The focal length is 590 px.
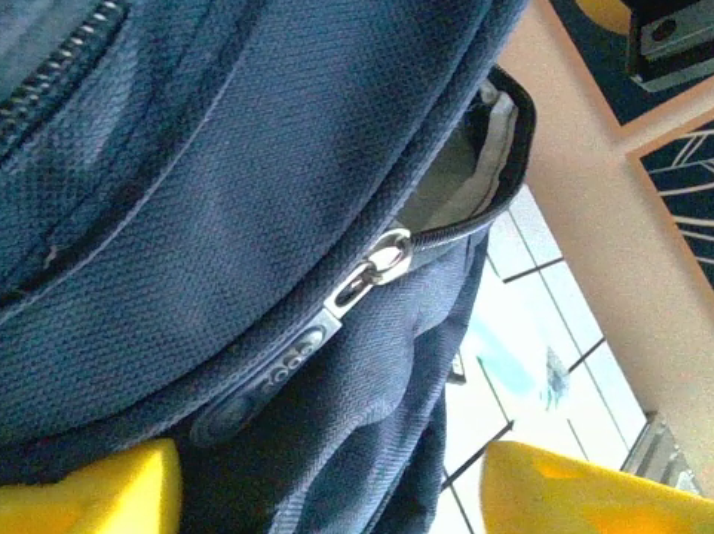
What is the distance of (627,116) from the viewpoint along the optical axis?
2.272 feet

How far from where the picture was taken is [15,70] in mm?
58

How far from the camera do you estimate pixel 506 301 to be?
0.48 meters

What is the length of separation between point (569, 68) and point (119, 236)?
2.450 feet

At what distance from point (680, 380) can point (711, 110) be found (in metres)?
0.30

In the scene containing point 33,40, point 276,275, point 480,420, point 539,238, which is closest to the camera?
point 33,40

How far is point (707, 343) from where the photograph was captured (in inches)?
26.62

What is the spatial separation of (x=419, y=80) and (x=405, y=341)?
0.175 ft

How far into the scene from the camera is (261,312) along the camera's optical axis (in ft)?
0.28

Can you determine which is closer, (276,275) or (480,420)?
(276,275)

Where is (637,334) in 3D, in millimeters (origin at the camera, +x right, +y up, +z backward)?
(329, -79, -712)

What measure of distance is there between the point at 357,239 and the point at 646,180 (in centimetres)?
69.6

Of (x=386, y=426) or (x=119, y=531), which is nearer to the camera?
(x=119, y=531)

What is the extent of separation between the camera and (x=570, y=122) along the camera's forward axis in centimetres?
72.5

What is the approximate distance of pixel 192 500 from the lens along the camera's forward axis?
9.2 centimetres

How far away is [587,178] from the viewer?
722 mm

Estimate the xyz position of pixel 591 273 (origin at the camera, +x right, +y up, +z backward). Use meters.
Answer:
(0.284, -0.008, -0.731)

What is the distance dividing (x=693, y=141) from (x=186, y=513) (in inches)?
28.20

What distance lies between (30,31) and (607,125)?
0.74 meters

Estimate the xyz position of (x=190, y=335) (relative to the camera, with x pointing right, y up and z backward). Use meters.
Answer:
(-0.023, -0.009, -0.080)

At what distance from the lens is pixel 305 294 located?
8.4 cm

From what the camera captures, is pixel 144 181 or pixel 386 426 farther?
pixel 386 426

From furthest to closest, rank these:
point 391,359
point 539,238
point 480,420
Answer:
point 539,238 → point 480,420 → point 391,359
